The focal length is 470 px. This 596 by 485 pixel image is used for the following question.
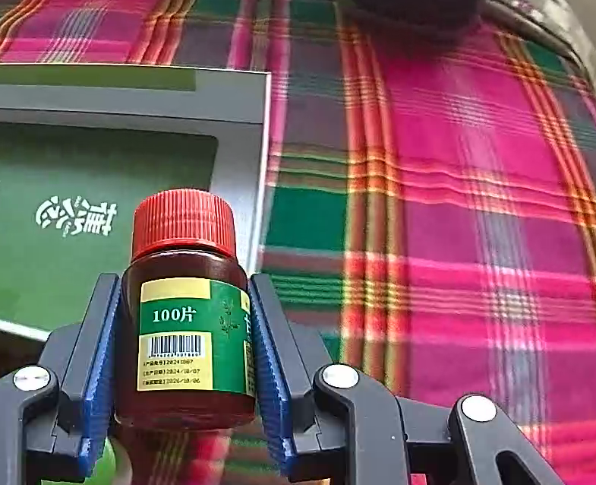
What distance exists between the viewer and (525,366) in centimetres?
19.1

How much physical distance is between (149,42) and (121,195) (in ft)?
0.448

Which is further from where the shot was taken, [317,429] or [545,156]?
[545,156]

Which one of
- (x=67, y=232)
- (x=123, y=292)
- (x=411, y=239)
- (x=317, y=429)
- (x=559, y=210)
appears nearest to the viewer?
(x=317, y=429)

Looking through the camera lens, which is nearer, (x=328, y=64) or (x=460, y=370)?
(x=460, y=370)

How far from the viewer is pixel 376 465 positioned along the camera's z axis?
0.065 metres

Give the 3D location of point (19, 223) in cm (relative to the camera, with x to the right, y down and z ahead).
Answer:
(-13.1, -0.6, 19.3)

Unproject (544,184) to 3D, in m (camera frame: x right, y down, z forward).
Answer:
(0.152, -0.028, 0.254)

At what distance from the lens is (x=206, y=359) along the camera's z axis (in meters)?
0.093

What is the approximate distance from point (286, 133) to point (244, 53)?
0.078 m

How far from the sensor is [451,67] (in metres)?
0.308

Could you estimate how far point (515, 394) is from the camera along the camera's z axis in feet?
0.601

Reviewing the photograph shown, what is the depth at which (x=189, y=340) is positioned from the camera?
0.094 metres

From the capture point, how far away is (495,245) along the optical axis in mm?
225

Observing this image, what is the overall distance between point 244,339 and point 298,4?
1.025ft

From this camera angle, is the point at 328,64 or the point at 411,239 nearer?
the point at 411,239

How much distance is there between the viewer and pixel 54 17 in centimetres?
28.9

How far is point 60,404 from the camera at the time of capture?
0.071m

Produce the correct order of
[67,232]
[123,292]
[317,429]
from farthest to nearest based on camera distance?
1. [67,232]
2. [123,292]
3. [317,429]

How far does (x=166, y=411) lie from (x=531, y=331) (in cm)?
17.7

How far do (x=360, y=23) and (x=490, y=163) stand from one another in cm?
15.2

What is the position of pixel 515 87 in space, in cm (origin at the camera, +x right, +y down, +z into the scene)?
(16.7, -10.4, 30.7)

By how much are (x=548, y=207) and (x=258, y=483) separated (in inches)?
8.18
